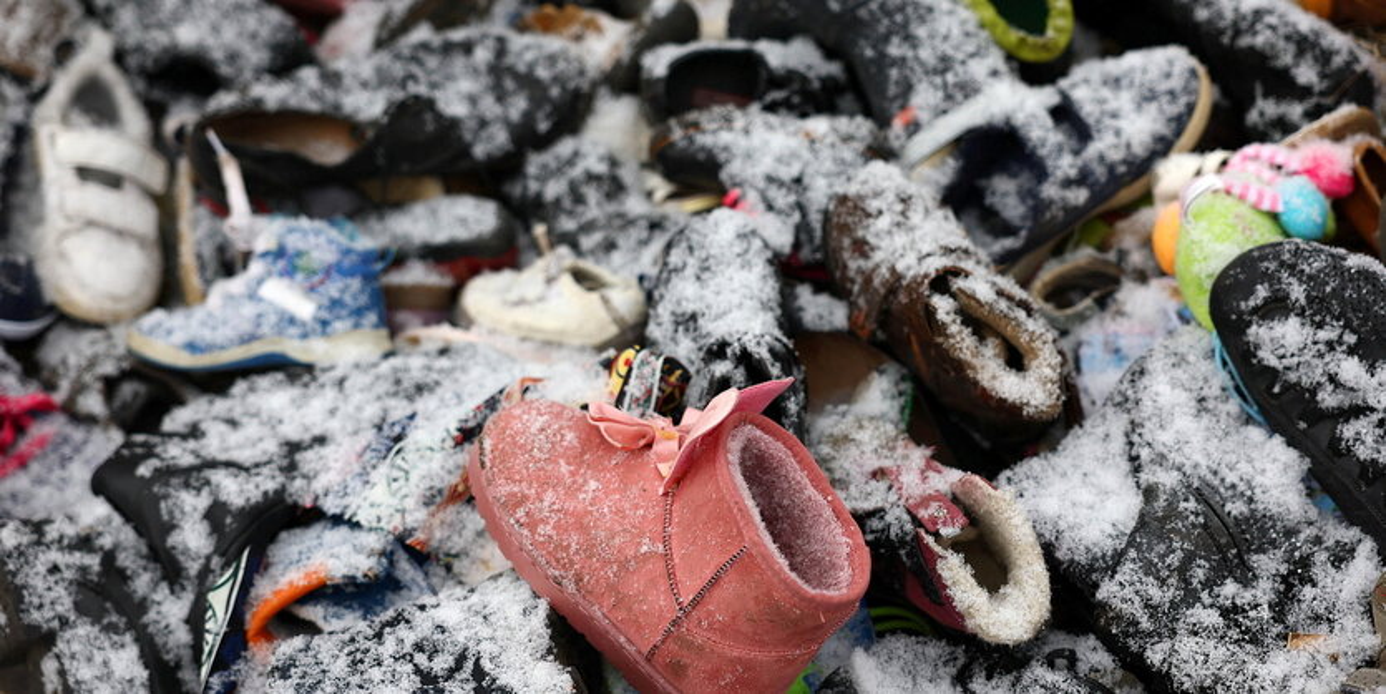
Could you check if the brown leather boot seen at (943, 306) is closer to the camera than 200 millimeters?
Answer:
no
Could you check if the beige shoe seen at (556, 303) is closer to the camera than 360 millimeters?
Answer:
no
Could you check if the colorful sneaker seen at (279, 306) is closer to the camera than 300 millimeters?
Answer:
no
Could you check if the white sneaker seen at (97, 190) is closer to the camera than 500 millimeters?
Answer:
no
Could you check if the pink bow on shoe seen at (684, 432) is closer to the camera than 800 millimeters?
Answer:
yes
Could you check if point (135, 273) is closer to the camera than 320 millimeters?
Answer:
no
